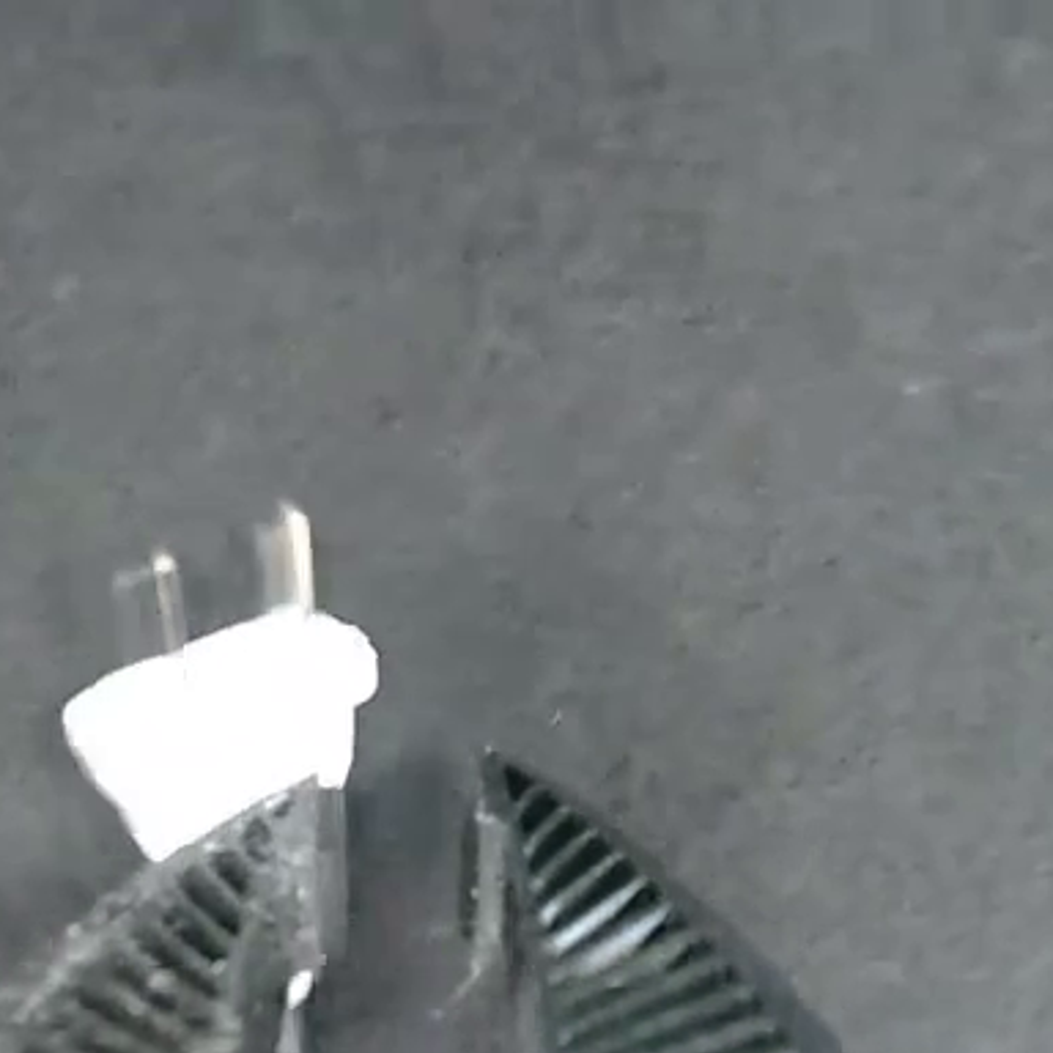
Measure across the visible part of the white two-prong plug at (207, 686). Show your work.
Real size ≈ 3.0 cm
Endpoints: (69, 742), (353, 627)
Apparent size = √((353 − 69)² + (742 − 627)²) = 306 px
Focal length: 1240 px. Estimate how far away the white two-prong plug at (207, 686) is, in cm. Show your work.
Distance = focal length × real size ÷ apparent size = 1240 × 3.0 ÷ 306 = 12.2 cm
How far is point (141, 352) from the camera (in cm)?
10.8
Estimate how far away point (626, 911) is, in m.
0.10
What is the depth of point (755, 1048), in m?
0.09
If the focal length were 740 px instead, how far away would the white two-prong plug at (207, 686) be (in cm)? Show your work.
Distance = focal length × real size ÷ apparent size = 740 × 3.0 ÷ 306 = 7.3 cm
